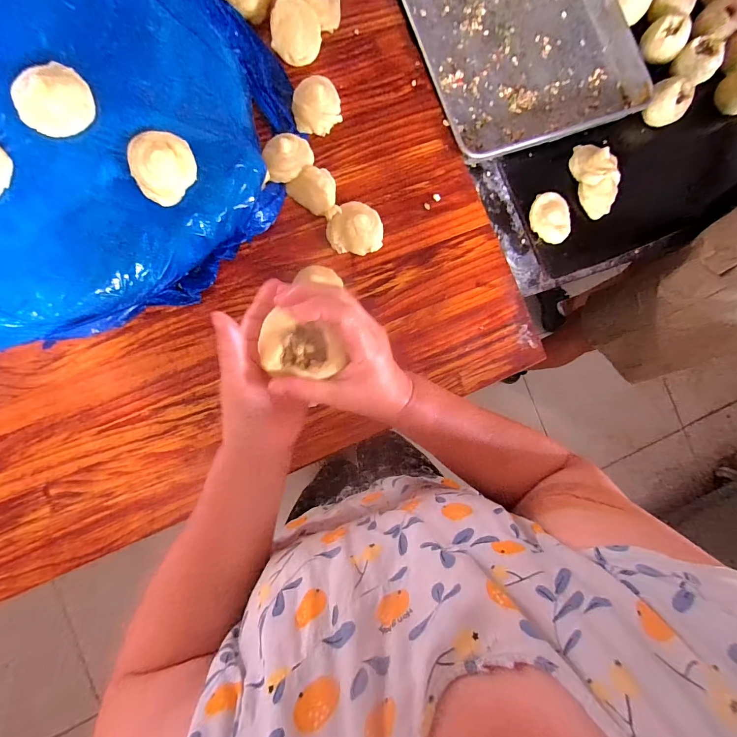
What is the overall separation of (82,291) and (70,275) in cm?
2.2

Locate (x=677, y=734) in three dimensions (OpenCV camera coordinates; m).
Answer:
(0.127, 0.151, 0.142)

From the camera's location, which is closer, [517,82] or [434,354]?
[434,354]

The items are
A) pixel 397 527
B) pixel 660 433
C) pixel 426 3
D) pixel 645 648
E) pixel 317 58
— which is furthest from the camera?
pixel 660 433

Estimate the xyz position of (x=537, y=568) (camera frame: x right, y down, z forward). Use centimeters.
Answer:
(10.6, 12.6, 21.8)

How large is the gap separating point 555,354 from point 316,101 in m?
0.88

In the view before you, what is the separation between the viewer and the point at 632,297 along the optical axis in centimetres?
78.1

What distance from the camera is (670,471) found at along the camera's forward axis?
4.530 feet

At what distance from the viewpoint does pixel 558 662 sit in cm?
17.0

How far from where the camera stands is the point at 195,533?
287 millimetres

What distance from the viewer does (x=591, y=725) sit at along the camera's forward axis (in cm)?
15.2

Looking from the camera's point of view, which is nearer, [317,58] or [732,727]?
[732,727]

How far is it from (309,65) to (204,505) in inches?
26.66

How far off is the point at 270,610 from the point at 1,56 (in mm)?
670

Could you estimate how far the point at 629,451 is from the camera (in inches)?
56.17

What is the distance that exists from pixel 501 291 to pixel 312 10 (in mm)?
533

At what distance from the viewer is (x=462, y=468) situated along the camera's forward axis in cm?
34.6

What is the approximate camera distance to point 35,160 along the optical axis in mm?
414

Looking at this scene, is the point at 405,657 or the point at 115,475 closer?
the point at 405,657

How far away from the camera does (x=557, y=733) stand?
0.503 feet

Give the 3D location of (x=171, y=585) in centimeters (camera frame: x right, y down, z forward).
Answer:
(-15.6, 17.2, 27.5)

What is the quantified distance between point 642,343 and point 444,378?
1.752 ft

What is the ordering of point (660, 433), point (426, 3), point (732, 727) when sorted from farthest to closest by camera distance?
point (660, 433)
point (426, 3)
point (732, 727)
